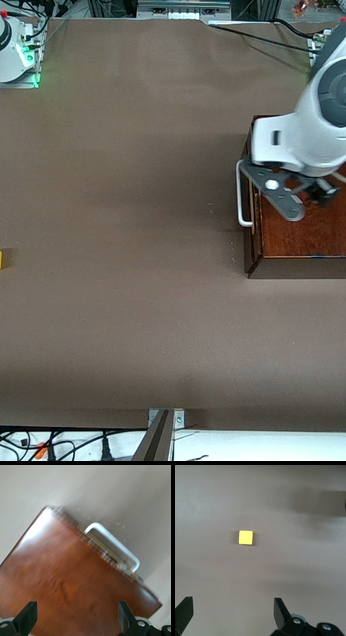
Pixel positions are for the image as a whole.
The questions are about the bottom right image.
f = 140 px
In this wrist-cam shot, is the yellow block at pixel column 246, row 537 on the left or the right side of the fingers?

right

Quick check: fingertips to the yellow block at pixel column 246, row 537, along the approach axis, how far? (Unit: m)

0.371

